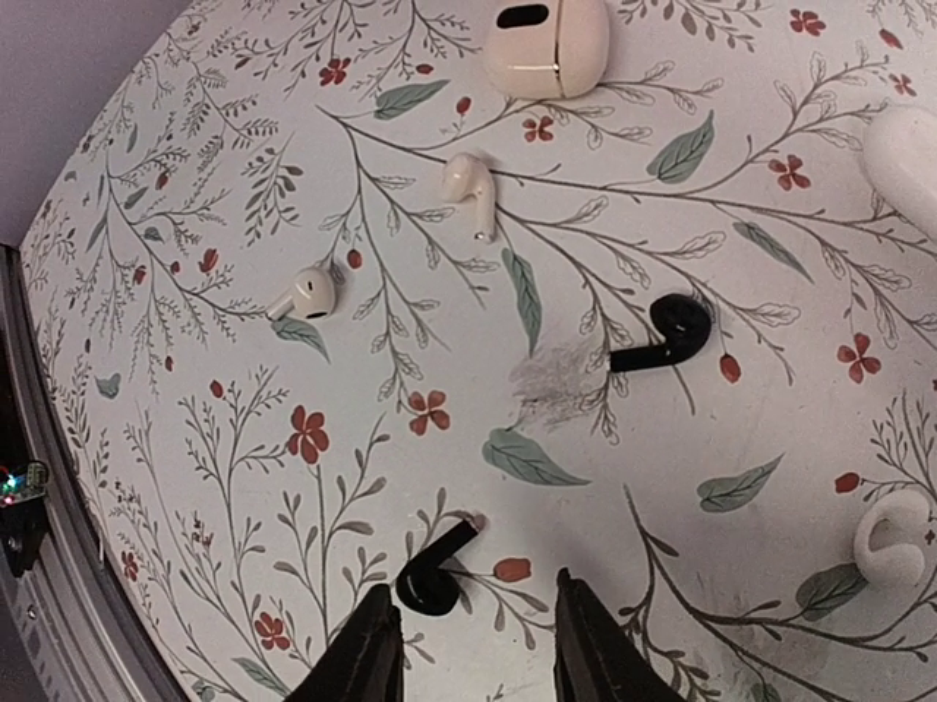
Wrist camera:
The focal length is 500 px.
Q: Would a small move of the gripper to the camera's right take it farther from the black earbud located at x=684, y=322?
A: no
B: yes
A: A
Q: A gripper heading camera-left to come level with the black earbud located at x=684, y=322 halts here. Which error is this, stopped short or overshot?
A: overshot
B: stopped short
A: A
